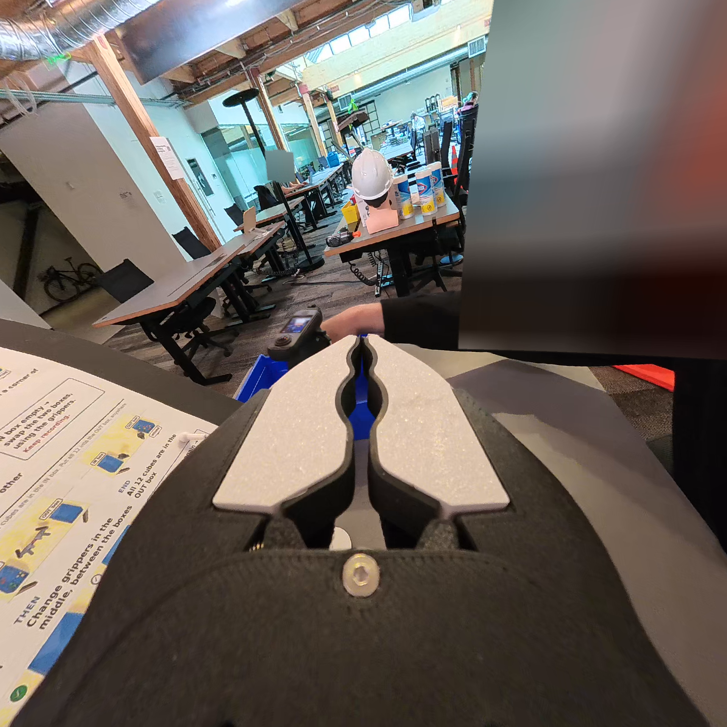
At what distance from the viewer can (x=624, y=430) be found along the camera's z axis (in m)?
0.41

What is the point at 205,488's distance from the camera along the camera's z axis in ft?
0.22

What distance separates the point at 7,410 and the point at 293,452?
0.35 meters

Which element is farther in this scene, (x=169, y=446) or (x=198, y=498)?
(x=169, y=446)

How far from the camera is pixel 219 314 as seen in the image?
11.618ft

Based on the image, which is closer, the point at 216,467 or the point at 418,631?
the point at 418,631

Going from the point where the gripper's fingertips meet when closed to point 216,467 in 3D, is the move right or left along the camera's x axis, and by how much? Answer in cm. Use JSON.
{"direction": "left", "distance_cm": 3.4}

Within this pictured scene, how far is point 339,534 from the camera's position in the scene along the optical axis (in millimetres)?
419

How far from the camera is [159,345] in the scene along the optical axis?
144.20 inches

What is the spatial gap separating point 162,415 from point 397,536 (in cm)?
31.6

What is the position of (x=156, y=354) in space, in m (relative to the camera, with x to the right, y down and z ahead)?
(-2.366, -0.106, 3.494)

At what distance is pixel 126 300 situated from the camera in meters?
2.54

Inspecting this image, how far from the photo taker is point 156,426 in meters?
0.31

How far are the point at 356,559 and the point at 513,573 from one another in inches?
1.00

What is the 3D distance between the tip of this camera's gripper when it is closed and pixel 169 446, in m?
0.27

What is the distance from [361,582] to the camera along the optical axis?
0.05 metres

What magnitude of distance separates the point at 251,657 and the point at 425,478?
0.04 m

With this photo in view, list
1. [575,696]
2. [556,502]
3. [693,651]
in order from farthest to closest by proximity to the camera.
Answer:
[693,651] > [556,502] > [575,696]

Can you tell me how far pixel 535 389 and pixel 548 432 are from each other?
90 millimetres

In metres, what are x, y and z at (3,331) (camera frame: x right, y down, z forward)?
(-0.376, -0.034, 0.319)

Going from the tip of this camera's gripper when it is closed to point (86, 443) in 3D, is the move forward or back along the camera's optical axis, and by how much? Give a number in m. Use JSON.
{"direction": "forward", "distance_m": 0.131}

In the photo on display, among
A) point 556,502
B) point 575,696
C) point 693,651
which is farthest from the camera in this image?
point 693,651

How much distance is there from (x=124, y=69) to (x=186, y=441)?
7229 millimetres

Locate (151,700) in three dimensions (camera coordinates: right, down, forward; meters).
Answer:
(-0.026, 0.042, 0.038)

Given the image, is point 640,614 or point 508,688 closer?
point 508,688

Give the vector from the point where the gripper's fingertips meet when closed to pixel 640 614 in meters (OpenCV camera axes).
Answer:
(0.255, 0.241, 0.138)

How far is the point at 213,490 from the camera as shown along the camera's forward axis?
0.07 meters
